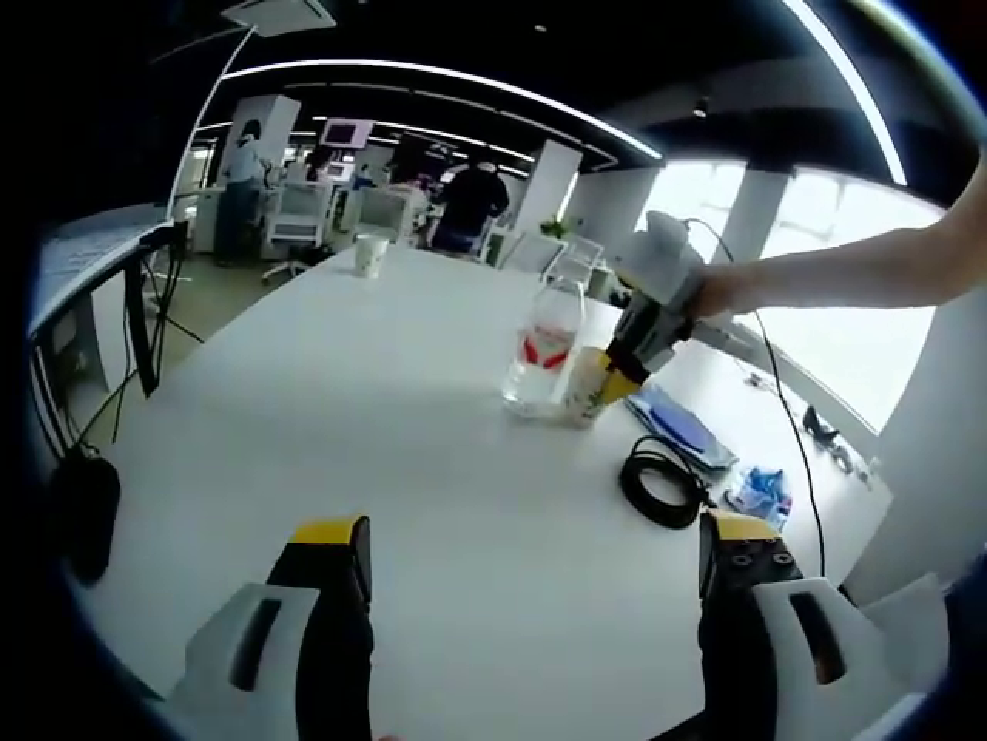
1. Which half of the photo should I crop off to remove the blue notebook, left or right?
right
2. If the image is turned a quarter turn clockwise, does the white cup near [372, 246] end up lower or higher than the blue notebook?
higher
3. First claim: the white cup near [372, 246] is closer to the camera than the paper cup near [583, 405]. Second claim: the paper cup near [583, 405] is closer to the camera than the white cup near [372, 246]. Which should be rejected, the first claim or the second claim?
the first claim
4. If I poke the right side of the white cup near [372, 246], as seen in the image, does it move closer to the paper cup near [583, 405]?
no
